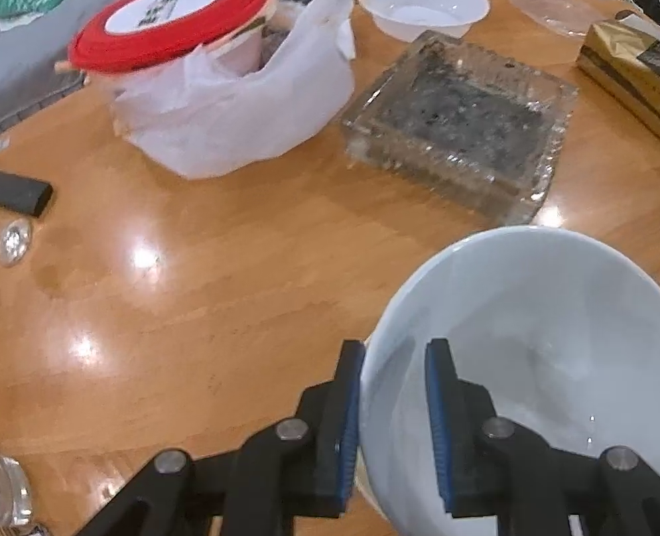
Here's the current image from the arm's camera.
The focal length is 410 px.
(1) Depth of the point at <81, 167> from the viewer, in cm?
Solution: The camera is 33.9 centimetres from the point at <81, 167>.
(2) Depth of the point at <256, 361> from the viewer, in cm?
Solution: The camera is 24.4 centimetres from the point at <256, 361>.
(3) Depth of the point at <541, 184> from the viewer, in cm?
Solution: The camera is 23.2 centimetres from the point at <541, 184>.
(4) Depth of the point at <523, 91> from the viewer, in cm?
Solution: The camera is 29.9 centimetres from the point at <523, 91>.
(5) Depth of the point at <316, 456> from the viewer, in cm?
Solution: The camera is 8.1 centimetres from the point at <316, 456>.
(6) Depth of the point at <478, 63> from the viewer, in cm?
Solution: The camera is 30.7 centimetres from the point at <478, 63>.
